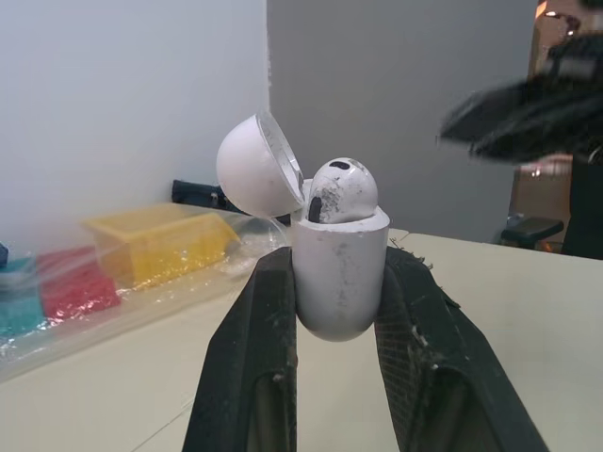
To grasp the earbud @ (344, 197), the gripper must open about 1.4 cm.
